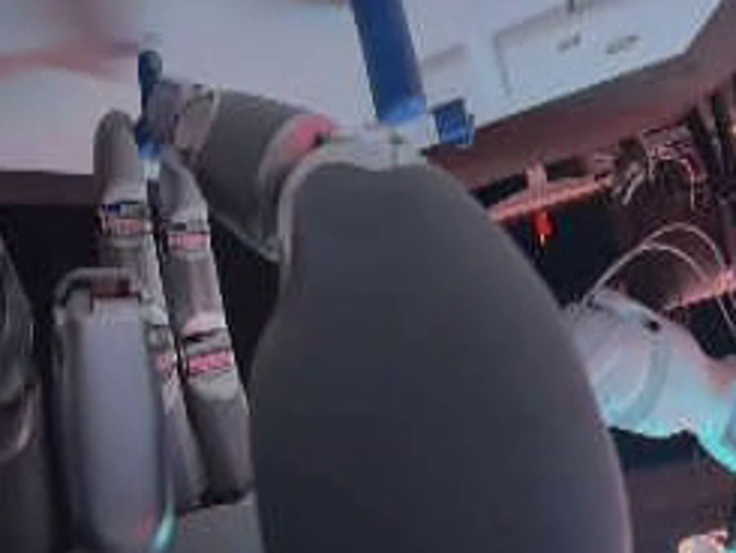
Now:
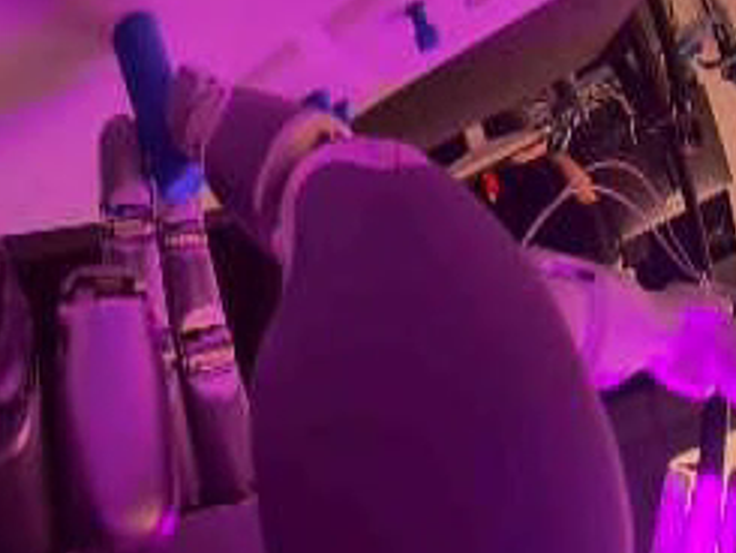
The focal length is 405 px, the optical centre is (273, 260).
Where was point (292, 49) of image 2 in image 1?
[458, 53]
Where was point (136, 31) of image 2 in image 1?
out of view
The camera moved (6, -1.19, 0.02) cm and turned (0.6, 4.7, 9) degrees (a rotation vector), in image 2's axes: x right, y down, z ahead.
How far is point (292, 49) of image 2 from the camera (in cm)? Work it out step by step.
Match in image 1: (458, 53)
Lens distortion: too large to triangulate
Estimated depth ~ 20.4 cm
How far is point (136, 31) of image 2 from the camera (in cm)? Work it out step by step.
Match in image 1: out of view, so can't triangulate
Estimated depth ~ 13.1 cm
